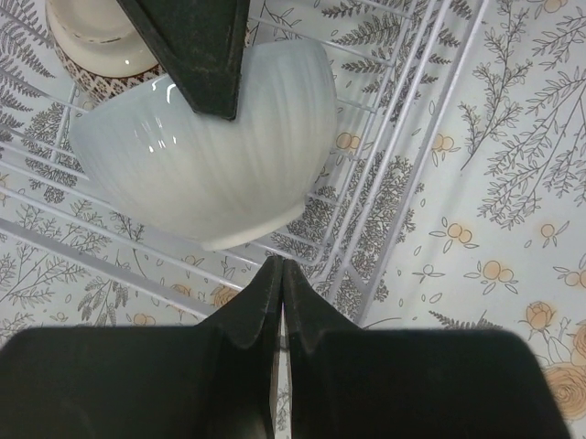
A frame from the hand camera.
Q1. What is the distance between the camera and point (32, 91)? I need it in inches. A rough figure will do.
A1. 10 in

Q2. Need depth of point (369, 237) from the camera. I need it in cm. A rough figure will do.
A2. 25 cm

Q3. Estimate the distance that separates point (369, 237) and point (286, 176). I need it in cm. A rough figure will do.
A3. 13 cm

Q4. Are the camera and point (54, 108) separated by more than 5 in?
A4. yes

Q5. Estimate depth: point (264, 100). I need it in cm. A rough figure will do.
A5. 12 cm

